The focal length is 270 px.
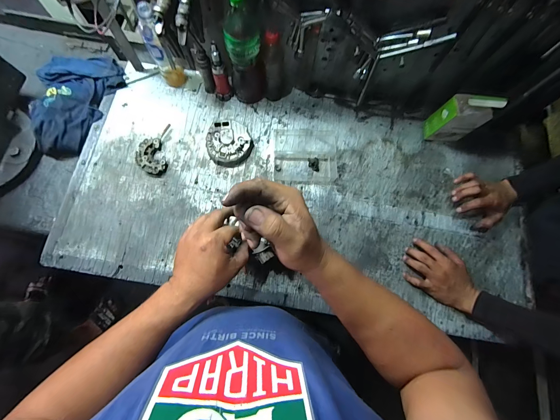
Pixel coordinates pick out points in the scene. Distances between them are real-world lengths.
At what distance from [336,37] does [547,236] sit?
0.646 meters

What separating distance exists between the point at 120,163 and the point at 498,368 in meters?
1.677

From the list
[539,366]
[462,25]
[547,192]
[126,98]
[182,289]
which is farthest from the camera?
[539,366]

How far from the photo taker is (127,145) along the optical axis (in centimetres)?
70.7

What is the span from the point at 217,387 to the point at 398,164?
65.1 centimetres

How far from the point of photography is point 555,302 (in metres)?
0.584

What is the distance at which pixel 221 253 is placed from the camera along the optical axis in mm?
411

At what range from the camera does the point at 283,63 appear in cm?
65.7

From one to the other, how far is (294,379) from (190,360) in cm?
11.7

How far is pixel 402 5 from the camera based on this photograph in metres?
0.507

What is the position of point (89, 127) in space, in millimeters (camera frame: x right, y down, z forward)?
(-502, -218, 719)

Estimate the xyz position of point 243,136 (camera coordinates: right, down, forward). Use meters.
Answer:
(-0.091, -0.184, 0.686)

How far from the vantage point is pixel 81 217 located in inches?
25.63

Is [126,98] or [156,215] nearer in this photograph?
[156,215]

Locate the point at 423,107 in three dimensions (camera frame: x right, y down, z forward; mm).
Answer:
(387, -279, 739)

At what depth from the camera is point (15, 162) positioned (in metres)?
0.678

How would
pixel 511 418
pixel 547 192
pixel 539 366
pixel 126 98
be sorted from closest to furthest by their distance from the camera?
1. pixel 547 192
2. pixel 126 98
3. pixel 539 366
4. pixel 511 418

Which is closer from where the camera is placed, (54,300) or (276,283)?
(276,283)

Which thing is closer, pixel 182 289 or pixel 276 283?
pixel 182 289

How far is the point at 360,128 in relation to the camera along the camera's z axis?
74.1cm

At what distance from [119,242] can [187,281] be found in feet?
1.101

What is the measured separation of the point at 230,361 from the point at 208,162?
1.647ft

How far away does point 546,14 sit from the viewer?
0.460 metres
